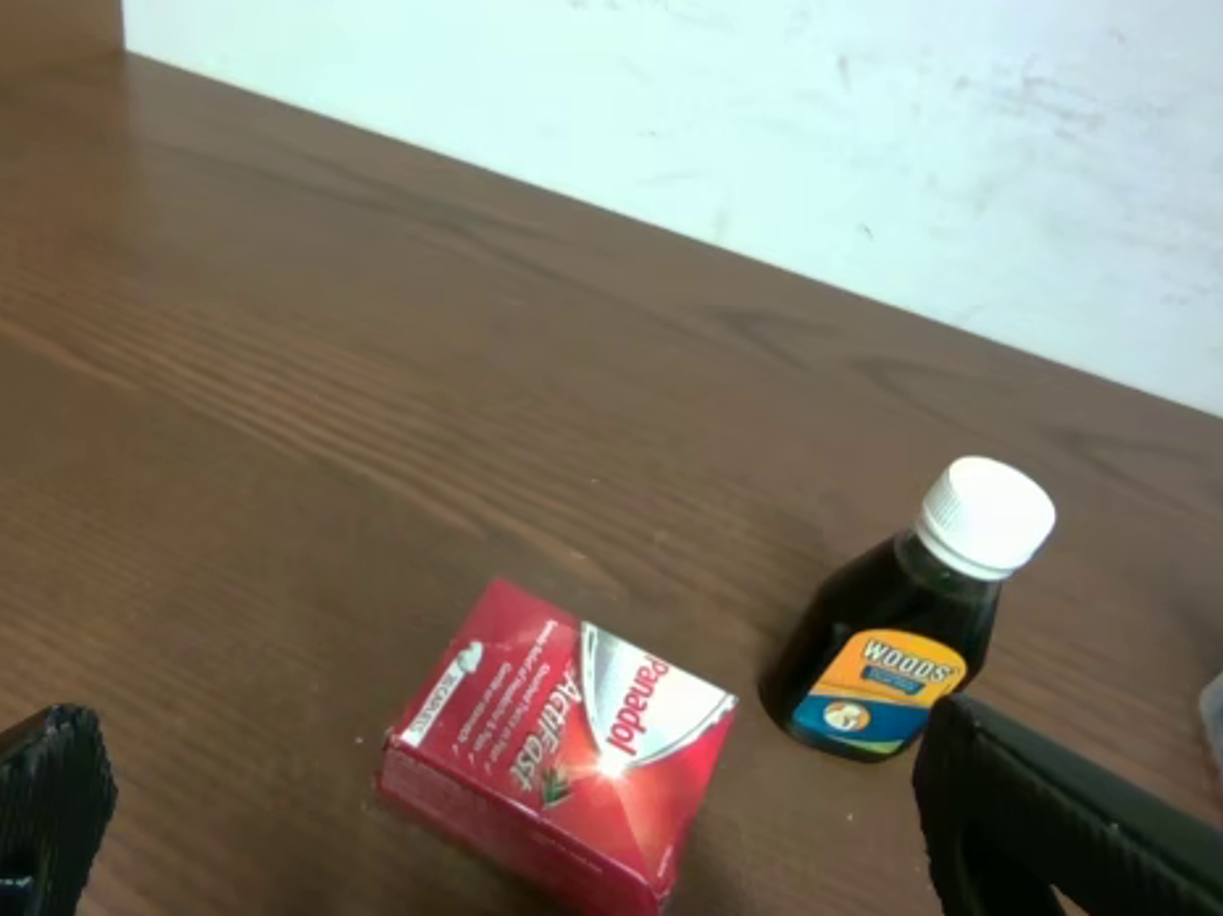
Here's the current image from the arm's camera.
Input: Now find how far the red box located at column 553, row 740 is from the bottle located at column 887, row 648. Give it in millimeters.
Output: They're about 107 millimeters apart.
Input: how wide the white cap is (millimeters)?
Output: Approximately 31 millimeters.
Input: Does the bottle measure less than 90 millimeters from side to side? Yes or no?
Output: Yes
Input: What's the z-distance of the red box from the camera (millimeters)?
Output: The depth is 241 millimeters.
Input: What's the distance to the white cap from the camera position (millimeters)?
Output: The white cap sits about 231 millimeters away.
